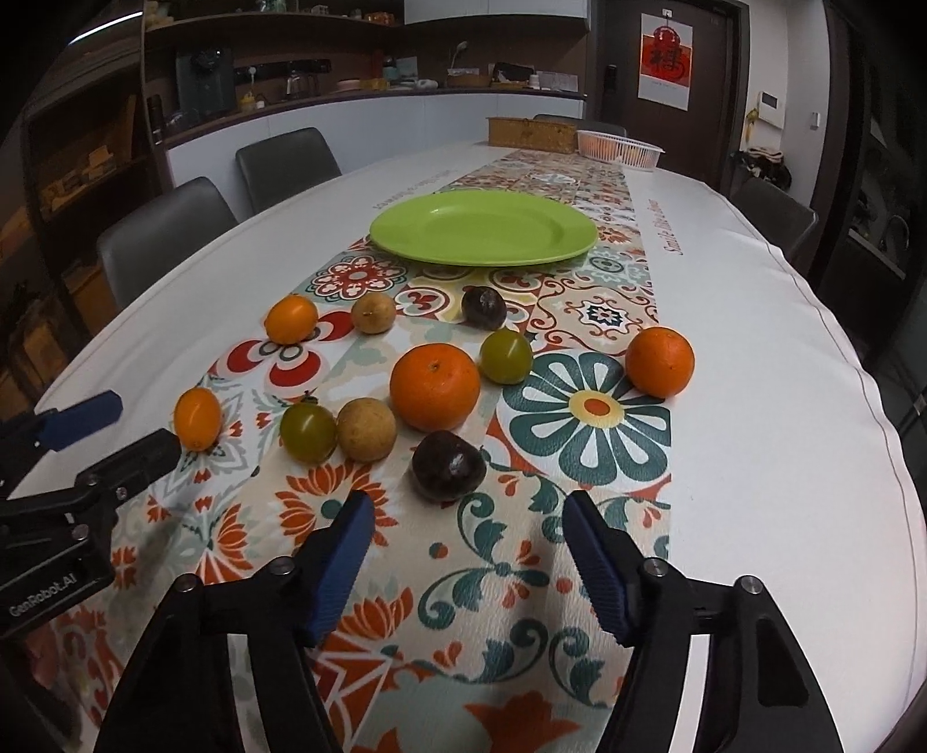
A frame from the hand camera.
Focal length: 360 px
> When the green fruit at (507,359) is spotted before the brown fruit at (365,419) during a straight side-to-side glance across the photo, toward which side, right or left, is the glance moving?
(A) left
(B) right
(A)
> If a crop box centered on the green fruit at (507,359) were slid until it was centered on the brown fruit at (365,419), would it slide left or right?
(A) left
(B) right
(A)
